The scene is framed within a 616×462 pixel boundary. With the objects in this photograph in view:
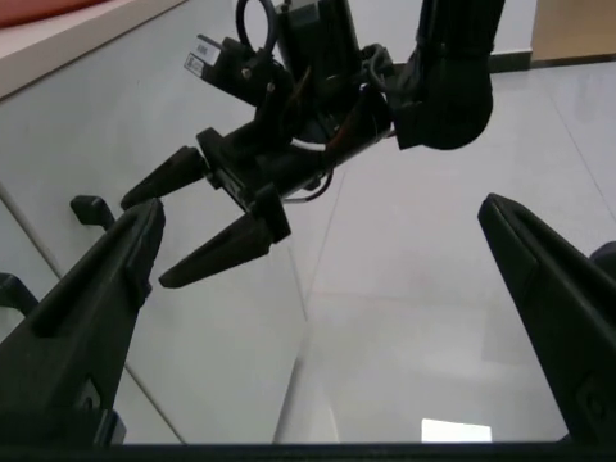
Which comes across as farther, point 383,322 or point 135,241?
point 383,322

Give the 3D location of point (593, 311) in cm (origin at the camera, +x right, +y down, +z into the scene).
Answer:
(5.8, 1.6, 8.6)

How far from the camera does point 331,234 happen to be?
1.22 meters

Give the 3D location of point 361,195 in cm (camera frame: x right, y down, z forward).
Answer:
(16.6, -11.2, 133.9)

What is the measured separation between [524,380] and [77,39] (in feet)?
2.96

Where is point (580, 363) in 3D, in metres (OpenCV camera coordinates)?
(0.056, 0.027, 0.087)

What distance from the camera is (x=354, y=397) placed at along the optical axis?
0.85 m

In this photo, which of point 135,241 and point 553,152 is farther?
point 553,152

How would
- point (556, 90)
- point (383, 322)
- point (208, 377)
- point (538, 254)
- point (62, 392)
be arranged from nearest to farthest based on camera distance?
point (62, 392) < point (538, 254) < point (208, 377) < point (383, 322) < point (556, 90)

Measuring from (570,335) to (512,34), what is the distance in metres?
1.91

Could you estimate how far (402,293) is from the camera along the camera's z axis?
102.6 cm

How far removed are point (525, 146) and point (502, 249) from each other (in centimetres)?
145.5

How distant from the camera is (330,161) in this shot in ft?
0.98

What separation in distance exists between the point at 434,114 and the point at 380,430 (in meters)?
0.69

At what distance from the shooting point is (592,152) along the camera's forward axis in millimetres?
1308

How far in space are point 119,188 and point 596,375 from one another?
0.29 metres

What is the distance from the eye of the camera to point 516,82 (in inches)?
67.93

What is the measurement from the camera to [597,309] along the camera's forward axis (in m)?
0.09

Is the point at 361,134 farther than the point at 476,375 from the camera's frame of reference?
No

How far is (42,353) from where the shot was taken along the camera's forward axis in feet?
0.24

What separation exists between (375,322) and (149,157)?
2.476 ft

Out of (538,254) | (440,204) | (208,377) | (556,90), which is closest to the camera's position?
(538,254)

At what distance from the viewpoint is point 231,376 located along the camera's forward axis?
58.1cm
